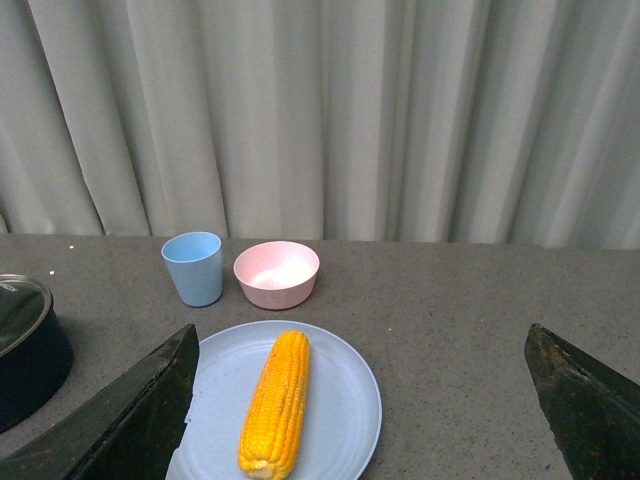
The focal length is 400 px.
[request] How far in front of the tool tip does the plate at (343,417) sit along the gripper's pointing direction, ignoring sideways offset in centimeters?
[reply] 17.5 centimeters
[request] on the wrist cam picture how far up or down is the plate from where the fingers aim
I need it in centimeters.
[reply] 27.0 centimeters down
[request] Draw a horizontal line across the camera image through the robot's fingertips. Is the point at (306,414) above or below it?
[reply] below
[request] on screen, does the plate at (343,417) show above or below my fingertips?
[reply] below
